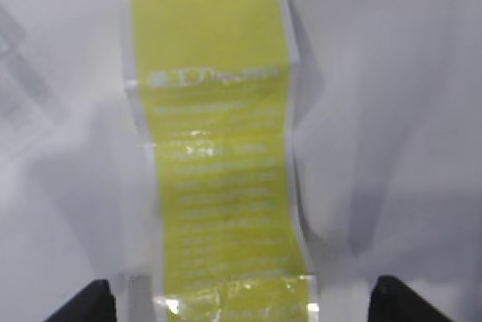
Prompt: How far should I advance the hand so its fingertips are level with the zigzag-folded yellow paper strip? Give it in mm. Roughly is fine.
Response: 11mm

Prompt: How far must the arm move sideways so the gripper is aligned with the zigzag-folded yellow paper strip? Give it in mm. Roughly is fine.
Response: left 4mm

